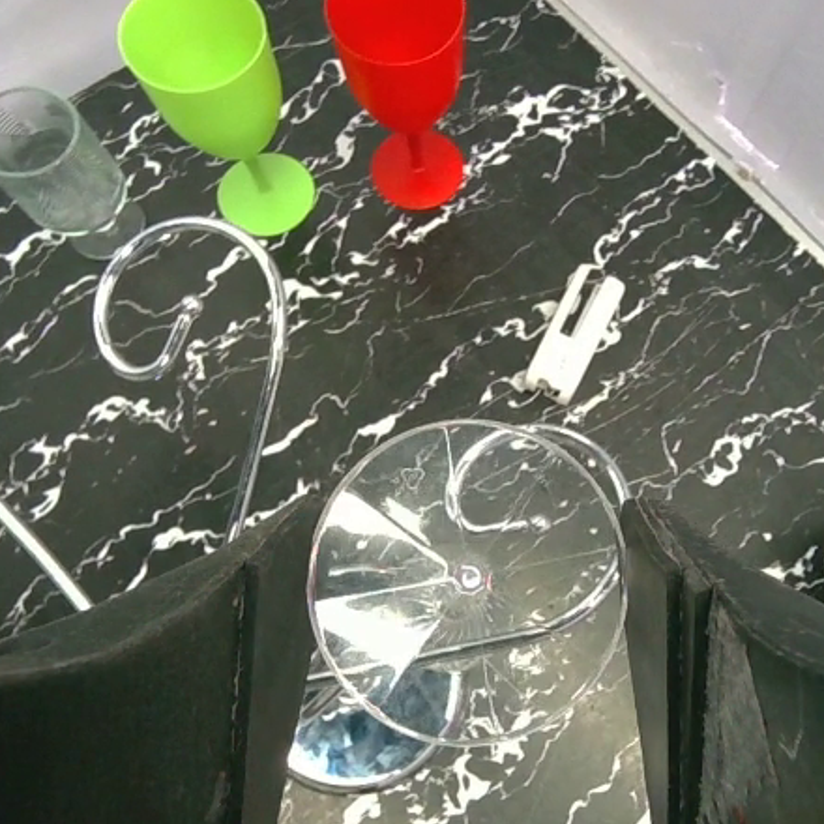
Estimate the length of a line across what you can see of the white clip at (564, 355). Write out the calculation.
Physical span ≈ 8.7 cm
Opposite edges: (547, 393), (595, 289)
Span in pixels = √((595 − 547)² + (393 − 289)²) = 115 px
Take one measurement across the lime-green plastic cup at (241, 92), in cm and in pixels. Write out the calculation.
Physical span ≈ 7.3 cm
Opposite edges: (178, 134), (277, 70)
Span in pixels = √((277 − 178)² + (134 − 70)²) = 118 px
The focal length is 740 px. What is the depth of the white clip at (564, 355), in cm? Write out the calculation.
Distance from the camera = focal length × physical span ÷ span in pixels = 740 × 8.7 ÷ 115 = 56.0 cm
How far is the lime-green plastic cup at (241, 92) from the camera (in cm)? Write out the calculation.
Distance from the camera = focal length × physical span ÷ span in pixels = 740 × 7.3 ÷ 118 = 45.8 cm
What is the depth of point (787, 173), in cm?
60.1
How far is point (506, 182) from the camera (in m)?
0.595
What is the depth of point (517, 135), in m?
0.608
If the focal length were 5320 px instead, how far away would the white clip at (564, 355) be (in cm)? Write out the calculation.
Distance from the camera = focal length × physical span ÷ span in pixels = 5320 × 8.7 ÷ 115 = 402.5 cm
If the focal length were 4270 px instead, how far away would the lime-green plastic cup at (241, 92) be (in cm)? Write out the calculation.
Distance from the camera = focal length × physical span ÷ span in pixels = 4270 × 7.3 ÷ 118 = 264.2 cm
